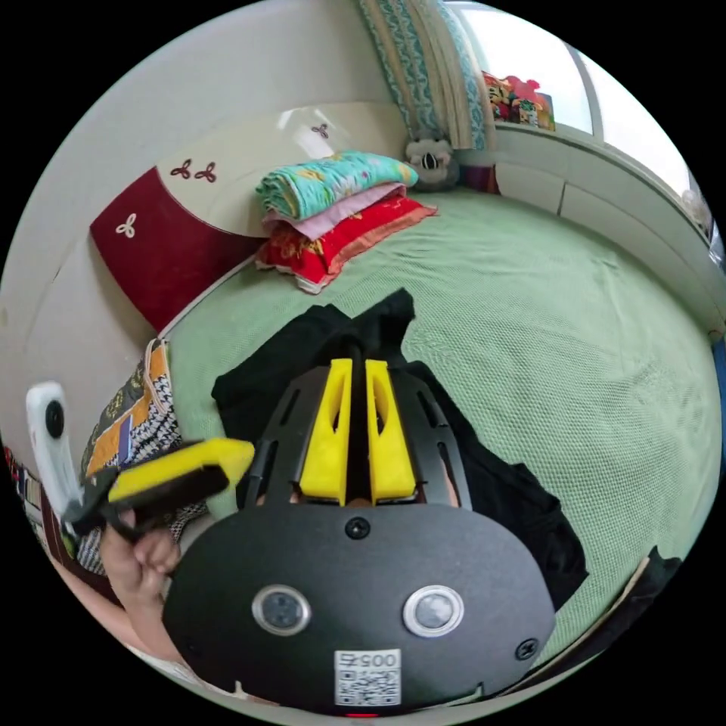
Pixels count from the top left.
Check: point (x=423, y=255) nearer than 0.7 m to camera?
Yes.
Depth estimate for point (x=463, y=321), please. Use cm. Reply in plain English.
The camera sees point (x=463, y=321) at a depth of 37.9 cm.
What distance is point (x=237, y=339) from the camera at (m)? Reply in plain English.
In this image, the depth of point (x=237, y=339) is roughly 0.508 m.
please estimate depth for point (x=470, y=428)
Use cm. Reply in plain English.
The distance from the camera to point (x=470, y=428) is 26.2 cm.
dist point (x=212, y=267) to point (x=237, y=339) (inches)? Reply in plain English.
From point (x=212, y=267) to point (x=237, y=339) it is 16.3 in.
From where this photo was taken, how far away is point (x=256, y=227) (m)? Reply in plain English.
In camera coordinates, point (x=256, y=227) has a depth of 0.665 m.
